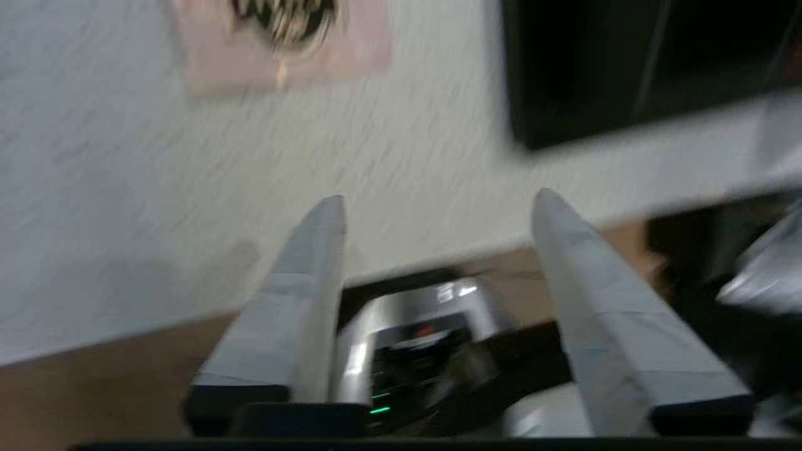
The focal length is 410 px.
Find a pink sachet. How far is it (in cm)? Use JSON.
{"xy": [260, 42], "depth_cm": 18.7}
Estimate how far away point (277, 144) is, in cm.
20.4
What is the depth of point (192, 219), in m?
0.202
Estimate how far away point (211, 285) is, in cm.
21.6
